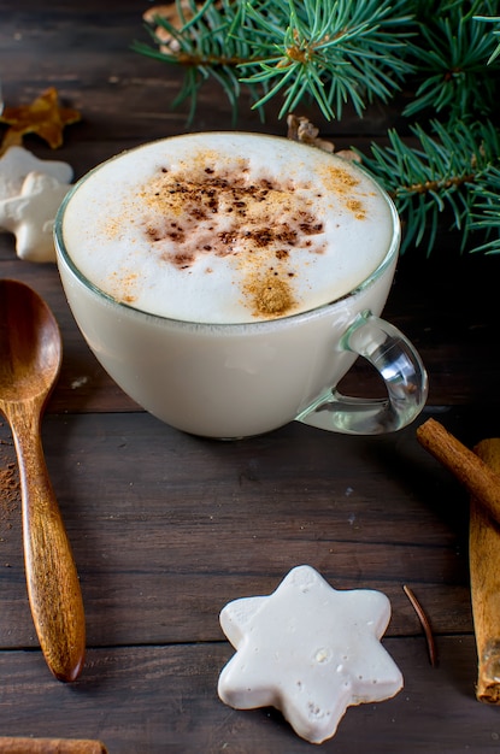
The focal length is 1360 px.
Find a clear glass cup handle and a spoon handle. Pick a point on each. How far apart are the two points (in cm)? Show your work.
Clear glass cup handle: pixel (390, 371), depth ~ 39.2 cm
Spoon handle: pixel (48, 555), depth ~ 38.2 cm
Difference across the image ~ 11.0 cm
Depth difference = 39.2 - 38.2 = 1.0 cm
Total distance = sqrt(difference across the image**2 + depth difference**2) = sqrt(11.0**2 + 1.0**2) = 11.0 cm
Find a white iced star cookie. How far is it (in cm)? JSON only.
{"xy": [307, 653], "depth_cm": 36.5}
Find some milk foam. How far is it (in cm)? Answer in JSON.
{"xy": [227, 227], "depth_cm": 39.9}
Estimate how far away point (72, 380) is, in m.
0.455
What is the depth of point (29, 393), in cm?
43.7
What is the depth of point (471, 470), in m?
0.407
